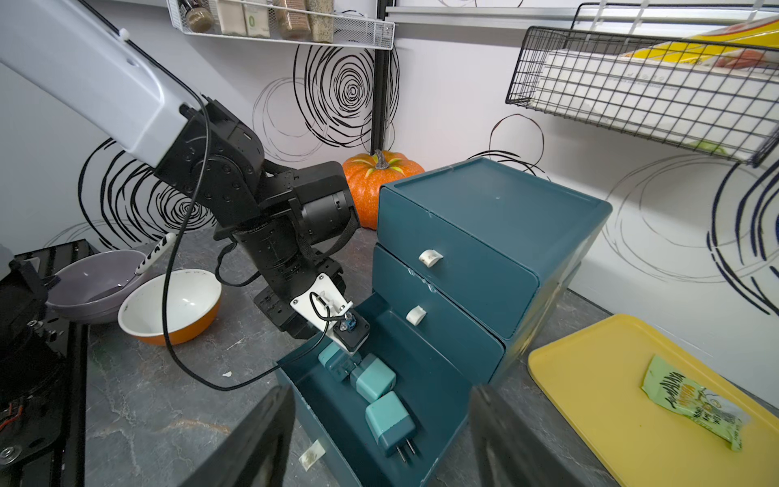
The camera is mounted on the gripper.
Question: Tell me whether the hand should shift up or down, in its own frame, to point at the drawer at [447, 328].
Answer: Down

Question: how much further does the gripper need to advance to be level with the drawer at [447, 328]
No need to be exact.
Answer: 16 centimetres

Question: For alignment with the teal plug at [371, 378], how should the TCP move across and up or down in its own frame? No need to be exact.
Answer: Left: 1 centimetre / down: 20 centimetres

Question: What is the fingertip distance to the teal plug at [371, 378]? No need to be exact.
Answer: 26 centimetres

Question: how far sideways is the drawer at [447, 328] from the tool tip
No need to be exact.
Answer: Right: 7 centimetres

